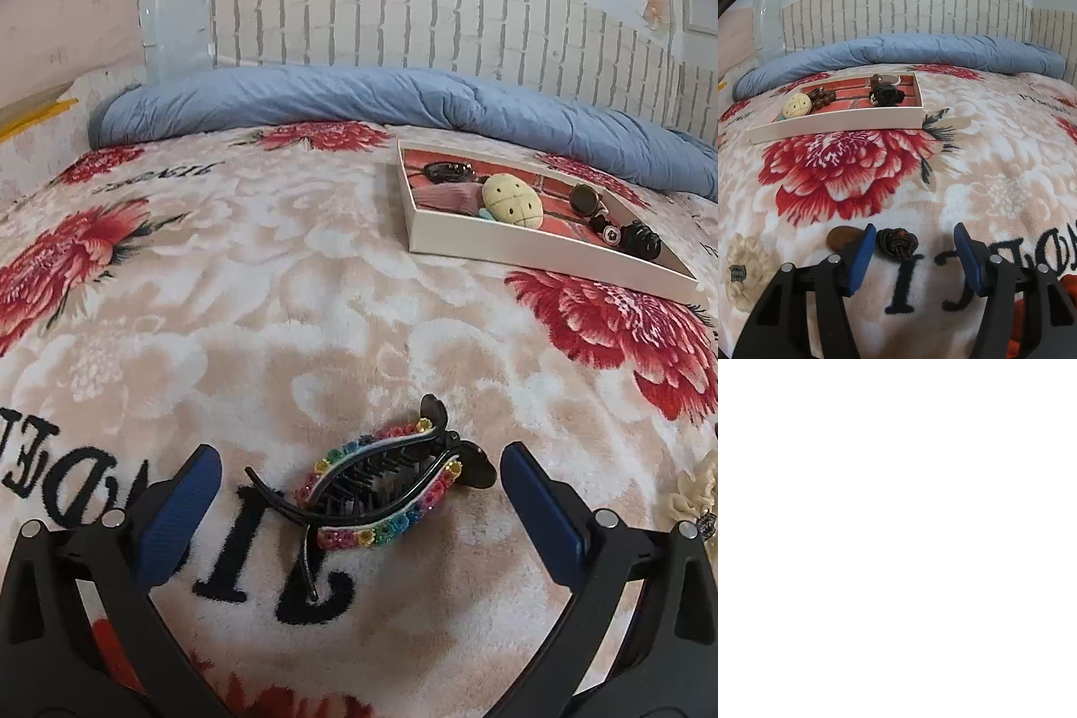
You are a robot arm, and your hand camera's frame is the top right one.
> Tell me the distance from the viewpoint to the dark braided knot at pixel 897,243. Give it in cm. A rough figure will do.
11 cm
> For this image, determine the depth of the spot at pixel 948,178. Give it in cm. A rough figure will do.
17 cm
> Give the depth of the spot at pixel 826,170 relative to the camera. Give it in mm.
184 mm
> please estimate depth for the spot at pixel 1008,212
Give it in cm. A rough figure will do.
13 cm
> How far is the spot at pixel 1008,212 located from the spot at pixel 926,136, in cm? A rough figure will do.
14 cm
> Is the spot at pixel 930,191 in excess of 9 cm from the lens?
yes
